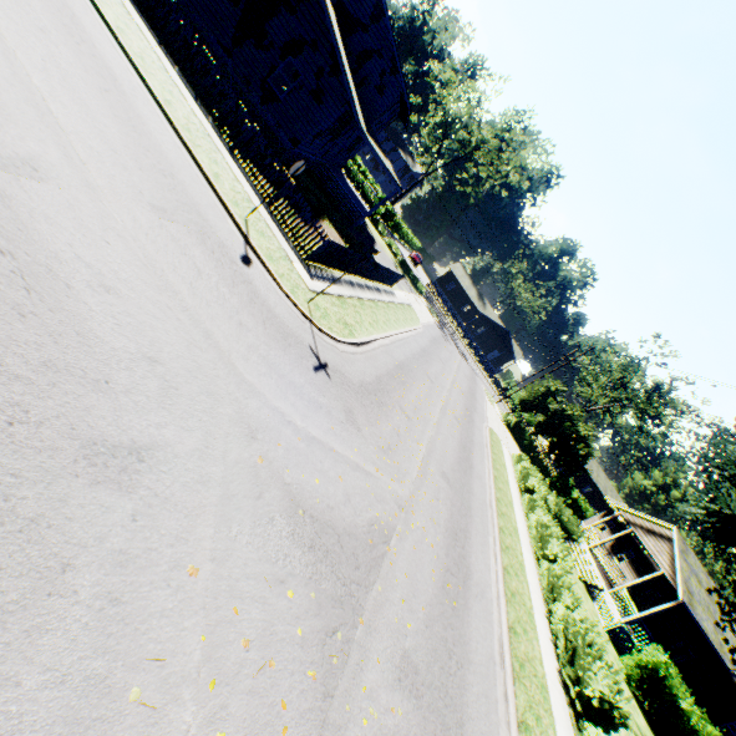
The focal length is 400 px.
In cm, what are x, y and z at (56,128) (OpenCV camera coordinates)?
(-528, -405, 665)

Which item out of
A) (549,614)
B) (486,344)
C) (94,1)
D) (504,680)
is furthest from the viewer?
(486,344)

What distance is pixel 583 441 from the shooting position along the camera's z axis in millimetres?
41916

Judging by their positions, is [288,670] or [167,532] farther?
[288,670]

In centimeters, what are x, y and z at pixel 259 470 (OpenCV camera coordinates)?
(-168, 158, 616)

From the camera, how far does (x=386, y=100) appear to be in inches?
1100

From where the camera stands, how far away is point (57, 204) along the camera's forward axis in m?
5.70

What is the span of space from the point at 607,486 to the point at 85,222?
8386cm

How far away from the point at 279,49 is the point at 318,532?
2209 cm

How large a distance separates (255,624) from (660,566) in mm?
29441

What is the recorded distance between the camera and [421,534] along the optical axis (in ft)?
32.1

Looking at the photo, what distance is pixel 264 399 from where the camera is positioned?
734 centimetres

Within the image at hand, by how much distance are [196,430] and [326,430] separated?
354 centimetres

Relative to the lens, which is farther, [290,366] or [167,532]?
[290,366]

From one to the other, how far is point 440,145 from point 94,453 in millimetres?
65787

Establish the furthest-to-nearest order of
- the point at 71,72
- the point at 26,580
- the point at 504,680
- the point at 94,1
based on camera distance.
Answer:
the point at 94,1, the point at 504,680, the point at 71,72, the point at 26,580

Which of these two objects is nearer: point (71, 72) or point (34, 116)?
point (34, 116)

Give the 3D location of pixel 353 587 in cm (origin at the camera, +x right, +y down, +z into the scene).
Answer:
(-24, 356, 650)

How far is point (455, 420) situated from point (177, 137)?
671 inches

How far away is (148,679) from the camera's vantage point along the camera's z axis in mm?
3457

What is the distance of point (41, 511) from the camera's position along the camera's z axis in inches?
137

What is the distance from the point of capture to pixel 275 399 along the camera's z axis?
7.66m

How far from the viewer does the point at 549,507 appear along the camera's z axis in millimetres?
30612
